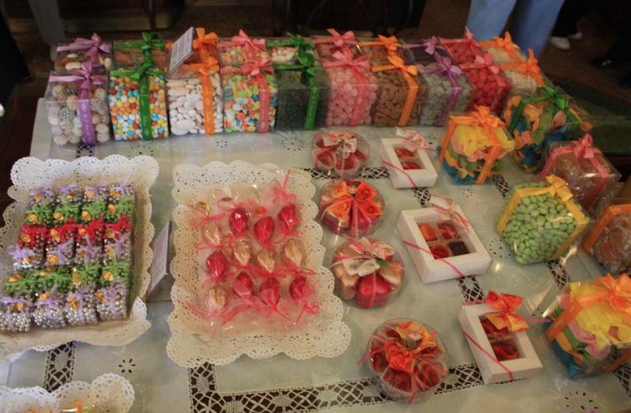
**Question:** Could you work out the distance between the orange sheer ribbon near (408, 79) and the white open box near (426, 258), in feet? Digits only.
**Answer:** 1.2

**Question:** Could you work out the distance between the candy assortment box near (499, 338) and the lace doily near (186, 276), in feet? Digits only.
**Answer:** 1.5

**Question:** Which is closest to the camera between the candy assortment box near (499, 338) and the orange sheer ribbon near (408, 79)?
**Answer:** candy assortment box

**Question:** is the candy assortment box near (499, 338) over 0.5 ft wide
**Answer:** No.

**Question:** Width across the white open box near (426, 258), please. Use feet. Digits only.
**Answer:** 0.4

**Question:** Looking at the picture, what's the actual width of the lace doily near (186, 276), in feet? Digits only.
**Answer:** 0.9

